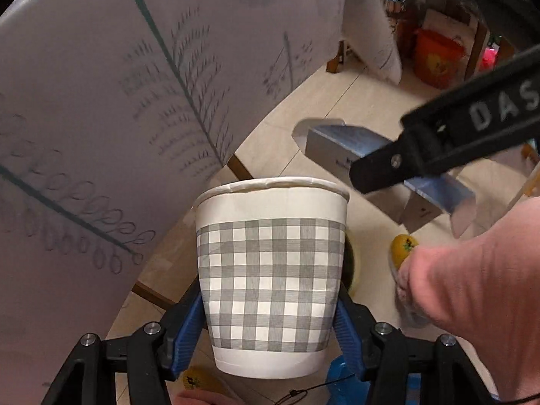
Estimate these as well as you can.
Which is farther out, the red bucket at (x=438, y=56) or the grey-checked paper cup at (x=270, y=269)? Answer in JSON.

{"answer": "red bucket"}

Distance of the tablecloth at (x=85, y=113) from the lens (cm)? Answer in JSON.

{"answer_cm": 5.9}

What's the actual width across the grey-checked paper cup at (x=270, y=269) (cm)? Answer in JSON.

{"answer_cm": 6.2}

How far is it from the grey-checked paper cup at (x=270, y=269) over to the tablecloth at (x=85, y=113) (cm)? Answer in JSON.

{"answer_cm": 9.6}

